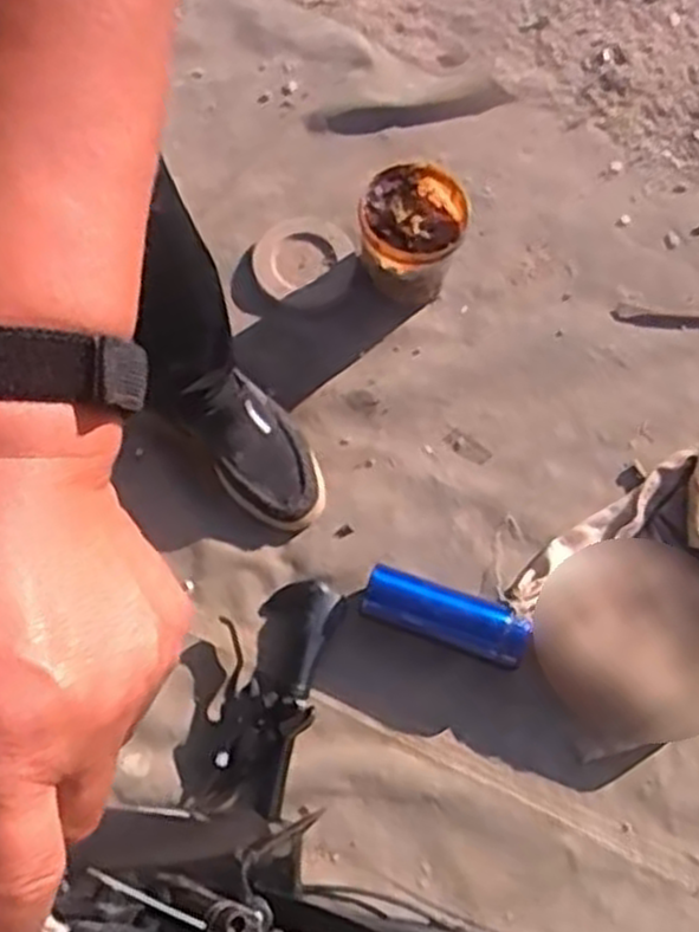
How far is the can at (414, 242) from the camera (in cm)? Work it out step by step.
Edge pixels: (414, 162), (414, 306)
Real size ≈ 17.3 cm
Size in the image = 306 - 162 = 144 px
Focal length ≈ 910 px
Depth = focal length · real size / size in the image = 910 · 17.3 / 144 = 109.3 cm
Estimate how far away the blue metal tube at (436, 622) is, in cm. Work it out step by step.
Edge pixels: (366, 585), (528, 646)
Real size ≈ 18.3 cm
Size in the image = √((528 - 366)² + (646 - 585)²) = 173 px
Depth = focal length · real size / size in the image = 910 · 18.3 / 173 = 96.3 cm
